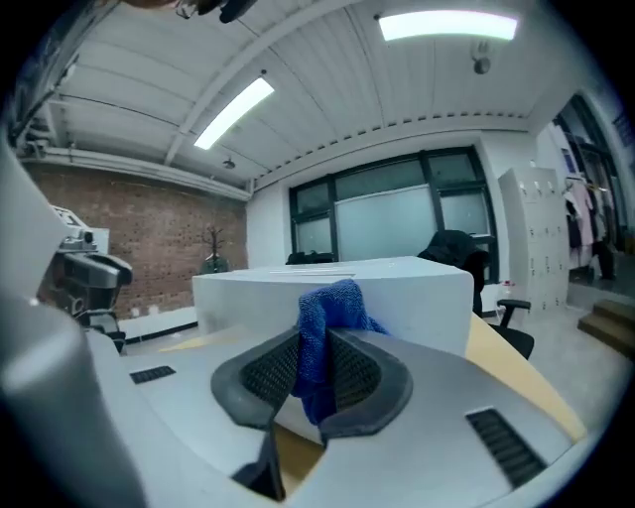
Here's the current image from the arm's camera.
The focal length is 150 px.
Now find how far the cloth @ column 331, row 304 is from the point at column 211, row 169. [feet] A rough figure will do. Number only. 11
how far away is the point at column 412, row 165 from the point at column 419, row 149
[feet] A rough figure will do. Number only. 1
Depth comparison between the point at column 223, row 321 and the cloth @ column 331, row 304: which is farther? point at column 223, row 321
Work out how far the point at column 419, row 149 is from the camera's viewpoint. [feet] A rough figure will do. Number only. 6
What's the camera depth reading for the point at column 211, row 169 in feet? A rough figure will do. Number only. 8
